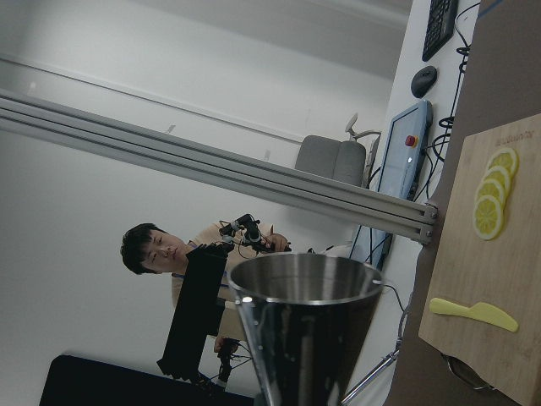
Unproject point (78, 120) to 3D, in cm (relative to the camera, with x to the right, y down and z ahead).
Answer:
(-30.7, -13.5, 62.6)

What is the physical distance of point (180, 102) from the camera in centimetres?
260.2

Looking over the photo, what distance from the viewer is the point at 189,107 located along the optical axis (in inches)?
102.59

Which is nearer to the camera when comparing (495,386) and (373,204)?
(495,386)

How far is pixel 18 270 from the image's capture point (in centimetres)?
244.5

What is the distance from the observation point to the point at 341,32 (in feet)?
9.07

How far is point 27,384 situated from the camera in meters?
2.40

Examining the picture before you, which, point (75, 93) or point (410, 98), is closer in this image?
point (410, 98)

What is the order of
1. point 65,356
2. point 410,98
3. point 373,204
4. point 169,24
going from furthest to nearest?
point 169,24 > point 65,356 > point 410,98 > point 373,204

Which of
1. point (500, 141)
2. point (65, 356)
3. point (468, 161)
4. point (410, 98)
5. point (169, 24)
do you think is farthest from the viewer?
point (169, 24)

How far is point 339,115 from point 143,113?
1.32m

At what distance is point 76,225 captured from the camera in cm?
249.4

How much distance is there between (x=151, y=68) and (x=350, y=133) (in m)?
1.38

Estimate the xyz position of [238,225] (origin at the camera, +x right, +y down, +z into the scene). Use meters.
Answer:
(-0.109, 0.068, 1.326)

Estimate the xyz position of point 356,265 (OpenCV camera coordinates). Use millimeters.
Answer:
(51, 36, 235)

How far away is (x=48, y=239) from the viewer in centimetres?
247.2

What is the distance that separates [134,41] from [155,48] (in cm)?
14.0

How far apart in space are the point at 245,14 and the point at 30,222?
196.0 cm

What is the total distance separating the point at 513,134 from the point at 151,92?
244.3 cm

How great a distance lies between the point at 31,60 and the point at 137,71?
2.185ft

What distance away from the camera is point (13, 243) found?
2453 millimetres

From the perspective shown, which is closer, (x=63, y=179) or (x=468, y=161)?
(x=468, y=161)

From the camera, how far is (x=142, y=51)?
2.61 meters
